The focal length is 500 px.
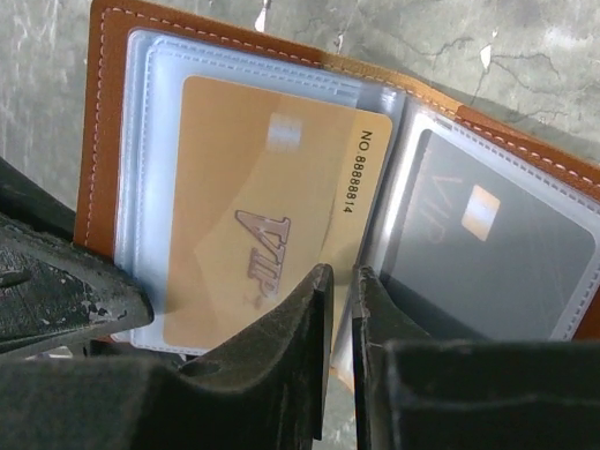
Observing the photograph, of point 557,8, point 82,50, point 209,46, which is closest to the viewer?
point 557,8

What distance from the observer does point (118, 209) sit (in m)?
0.149

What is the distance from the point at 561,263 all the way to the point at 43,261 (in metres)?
0.137

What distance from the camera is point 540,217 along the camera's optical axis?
102 millimetres

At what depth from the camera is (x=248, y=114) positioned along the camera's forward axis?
0.426ft

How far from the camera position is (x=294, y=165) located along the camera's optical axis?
0.445ft

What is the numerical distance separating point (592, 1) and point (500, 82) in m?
0.025

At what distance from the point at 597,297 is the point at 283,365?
70mm

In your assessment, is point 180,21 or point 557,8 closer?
point 557,8

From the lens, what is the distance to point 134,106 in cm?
13.3

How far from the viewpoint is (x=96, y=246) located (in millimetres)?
157

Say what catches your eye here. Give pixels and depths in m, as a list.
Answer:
- card holder (112,68): 0.132 m
- gold vip card (245,207): 0.143 m
- dark grey card (493,241): 0.112 m

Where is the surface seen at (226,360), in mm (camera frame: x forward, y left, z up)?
(81, 11, -21)

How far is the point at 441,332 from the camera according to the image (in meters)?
0.130

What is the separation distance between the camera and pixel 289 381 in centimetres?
7.2

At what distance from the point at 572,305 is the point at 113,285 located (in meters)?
0.122

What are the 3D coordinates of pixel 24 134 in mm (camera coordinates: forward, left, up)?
(390, 199, 67)
